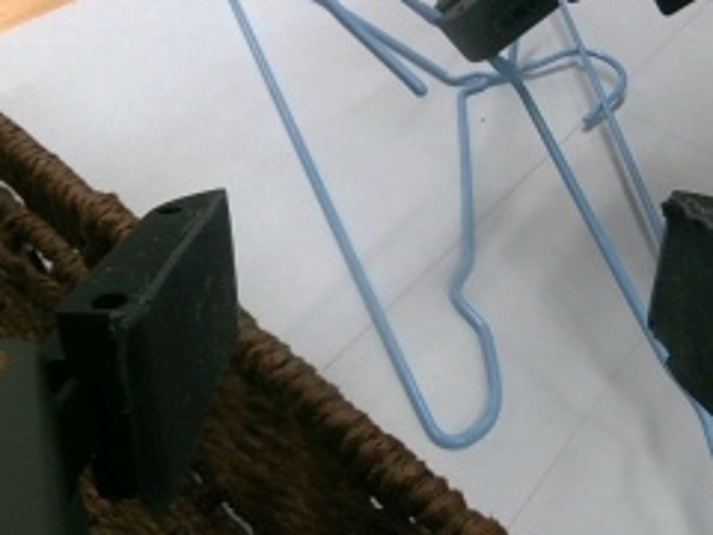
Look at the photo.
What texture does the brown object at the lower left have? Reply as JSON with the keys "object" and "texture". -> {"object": "basket", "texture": "woven"}
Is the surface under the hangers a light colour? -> Yes, it's white.
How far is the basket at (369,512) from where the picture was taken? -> About 13 centimetres from the camera.
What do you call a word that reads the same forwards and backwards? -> A palindrome
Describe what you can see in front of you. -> Blue wire hangers are lying on a white surface, next to a brown woven basket at the lower left. Dark gripper fingers show at the left and right sides of the view.
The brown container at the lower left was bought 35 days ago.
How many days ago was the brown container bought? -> The brown container was bought 35 days ago.
